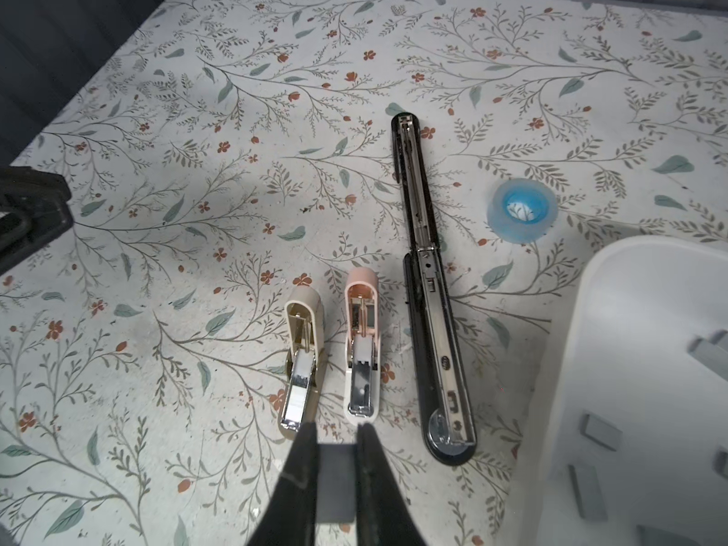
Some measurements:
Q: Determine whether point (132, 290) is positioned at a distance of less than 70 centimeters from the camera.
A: yes
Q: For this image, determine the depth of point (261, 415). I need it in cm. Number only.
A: 24.4
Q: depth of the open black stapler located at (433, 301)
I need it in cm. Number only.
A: 23.8
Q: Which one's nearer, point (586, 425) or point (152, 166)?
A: point (586, 425)
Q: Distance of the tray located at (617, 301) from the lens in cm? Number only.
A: 24.8
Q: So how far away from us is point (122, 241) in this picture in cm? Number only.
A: 31.4
